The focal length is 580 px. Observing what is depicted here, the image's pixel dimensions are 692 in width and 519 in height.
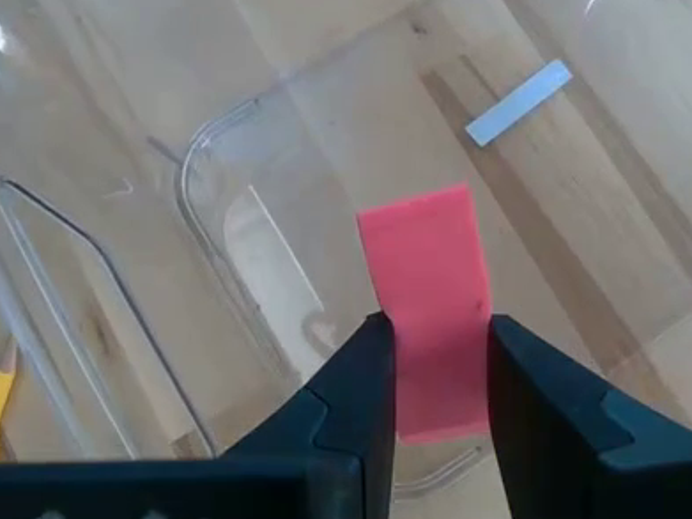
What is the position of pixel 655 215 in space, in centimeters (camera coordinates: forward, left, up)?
(20.0, -11.3, 1.6)

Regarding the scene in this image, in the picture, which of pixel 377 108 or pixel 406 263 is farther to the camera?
pixel 377 108

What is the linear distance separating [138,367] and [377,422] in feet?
0.50

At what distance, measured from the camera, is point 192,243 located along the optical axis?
8.18 inches

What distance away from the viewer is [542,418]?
7.2 cm

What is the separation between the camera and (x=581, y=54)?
212 millimetres

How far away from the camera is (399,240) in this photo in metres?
0.10

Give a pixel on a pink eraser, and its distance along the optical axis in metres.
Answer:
(425, 339), 0.098 metres

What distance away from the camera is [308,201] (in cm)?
20.9

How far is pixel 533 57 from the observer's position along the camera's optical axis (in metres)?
0.21

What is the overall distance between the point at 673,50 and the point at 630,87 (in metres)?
0.02

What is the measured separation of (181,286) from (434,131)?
10.6 centimetres

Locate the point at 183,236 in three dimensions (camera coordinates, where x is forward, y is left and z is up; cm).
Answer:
(20.8, 5.7, 0.8)

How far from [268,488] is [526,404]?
5.2cm

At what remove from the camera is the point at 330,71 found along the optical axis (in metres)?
0.22

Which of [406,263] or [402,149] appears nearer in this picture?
[406,263]

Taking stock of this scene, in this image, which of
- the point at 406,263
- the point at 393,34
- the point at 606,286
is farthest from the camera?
the point at 393,34

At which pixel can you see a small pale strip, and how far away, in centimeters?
(517,105), 20.9 centimeters

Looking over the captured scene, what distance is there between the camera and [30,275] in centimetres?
20.8
